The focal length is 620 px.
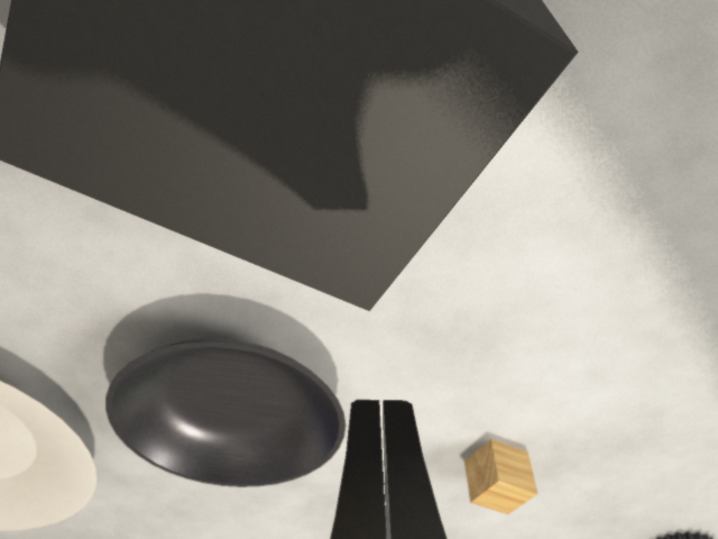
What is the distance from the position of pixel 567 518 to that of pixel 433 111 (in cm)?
31.5

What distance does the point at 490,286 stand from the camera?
0.848ft

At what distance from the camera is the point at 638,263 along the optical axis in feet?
0.822

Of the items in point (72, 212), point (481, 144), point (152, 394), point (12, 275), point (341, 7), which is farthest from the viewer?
point (152, 394)

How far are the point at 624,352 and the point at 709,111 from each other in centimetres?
11.7

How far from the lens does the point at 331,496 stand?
36.7 centimetres

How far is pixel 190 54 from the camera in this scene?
144mm

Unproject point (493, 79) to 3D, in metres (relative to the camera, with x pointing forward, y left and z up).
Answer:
(0.148, -0.032, 0.045)

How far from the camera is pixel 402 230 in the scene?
0.177m

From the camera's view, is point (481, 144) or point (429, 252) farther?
point (429, 252)

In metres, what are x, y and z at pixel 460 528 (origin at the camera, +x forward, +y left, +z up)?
(0.390, -0.063, -0.161)

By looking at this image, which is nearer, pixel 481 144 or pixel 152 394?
pixel 481 144

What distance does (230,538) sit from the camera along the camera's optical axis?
40.1 centimetres

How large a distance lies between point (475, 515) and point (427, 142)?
291 millimetres

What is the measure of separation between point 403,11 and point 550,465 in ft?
0.919

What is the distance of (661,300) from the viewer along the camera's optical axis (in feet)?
0.865

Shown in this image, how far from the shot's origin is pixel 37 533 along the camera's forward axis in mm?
400
